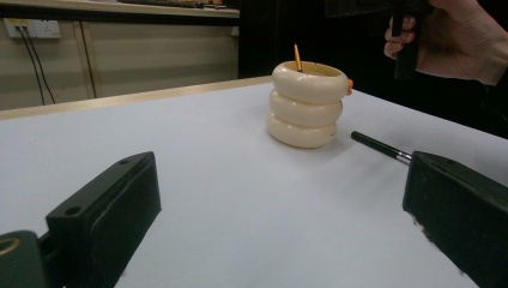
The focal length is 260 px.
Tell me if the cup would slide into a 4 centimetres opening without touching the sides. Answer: no
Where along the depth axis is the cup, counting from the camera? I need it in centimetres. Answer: 31.4 centimetres
